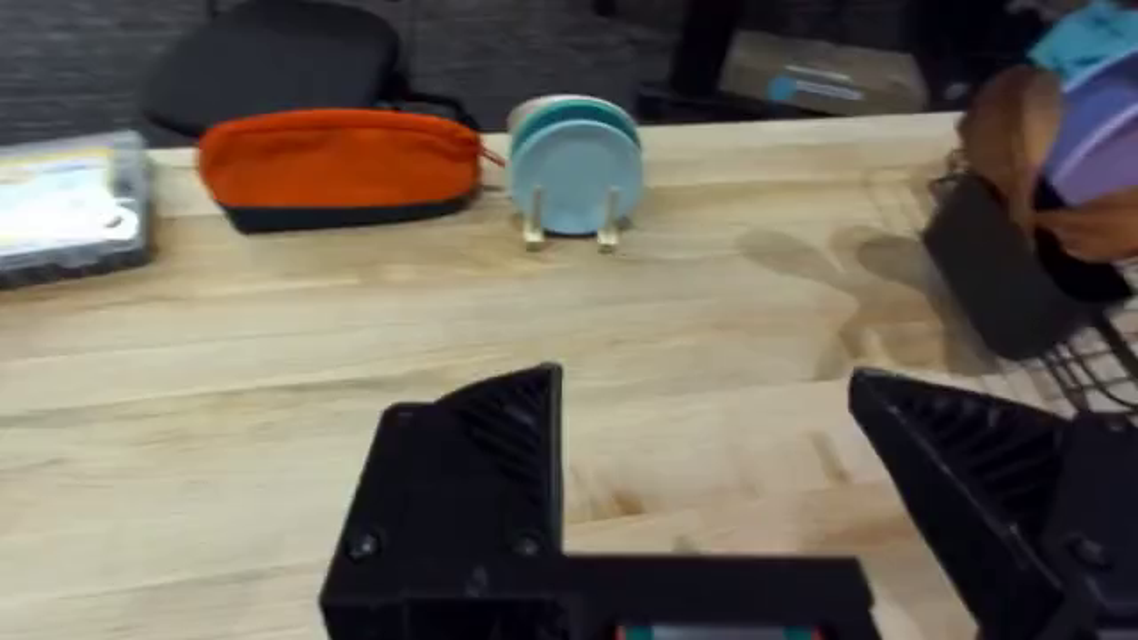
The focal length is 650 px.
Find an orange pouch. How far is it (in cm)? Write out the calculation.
Location: (322, 168)
Opposite edges: (201, 177), (479, 157)
Apparent size = √((479 − 201)² + (177 − 157)²) = 279 px
Actual size ≈ 23.4 cm
Depth = focal length × actual size / apparent size = 650 × 23.4 / 279 = 54.5 cm
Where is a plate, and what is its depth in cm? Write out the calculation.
Location: (578, 159)
Opposite edges: (511, 177), (642, 177)
Apparent size = 642 − 511 = 131 px
Actual size ≈ 11.3 cm
Depth = focal length × actual size / apparent size = 650 × 11.3 / 131 = 56.1 cm
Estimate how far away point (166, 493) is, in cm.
45.8
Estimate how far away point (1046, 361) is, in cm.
56.7
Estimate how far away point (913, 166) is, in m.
0.69
